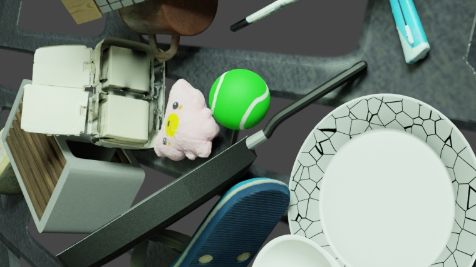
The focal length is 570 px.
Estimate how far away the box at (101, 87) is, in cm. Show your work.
Edge pixels: (23, 94), (164, 94)
Real size ≈ 18.5 cm
Apparent size = 164 - 23 = 141 px
Distance from the camera = focal length × real size / apparent size = 570 × 18.5 / 141 = 74.8 cm
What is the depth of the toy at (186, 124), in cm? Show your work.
Edge pixels: (185, 79), (160, 157)
Real size ≈ 9.8 cm
Apparent size = √((185 - 160)² + (157 - 79)²) = 82 px
Distance from the camera = focal length × real size / apparent size = 570 × 9.8 / 82 = 68.1 cm
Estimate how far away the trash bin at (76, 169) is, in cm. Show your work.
Edge pixels: (8, 115), (132, 205)
Real size ≈ 22.6 cm
Apparent size = √((132 - 8)² + (205 - 115)²) = 153 px
Distance from the camera = focal length × real size / apparent size = 570 × 22.6 / 153 = 84.2 cm
